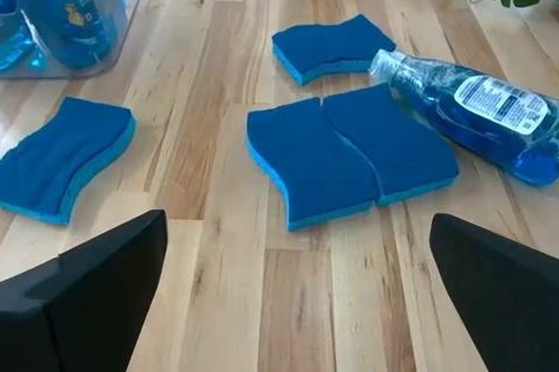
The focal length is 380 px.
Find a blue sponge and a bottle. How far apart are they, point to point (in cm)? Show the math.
Blue sponge: pixel (35, 181), depth ≈ 26.4 cm
Bottle: pixel (515, 125), depth ≈ 26.2 cm
Offset across the image ≈ 34.3 cm
Depth offset = 26.4 - 26.2 = 0.2 cm
Distance = √(offset across the image² + depth offset²) = √(34.3² + 0.2²) = 34.3 cm
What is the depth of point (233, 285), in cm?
23.5
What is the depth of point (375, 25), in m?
0.38
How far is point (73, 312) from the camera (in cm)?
6.3
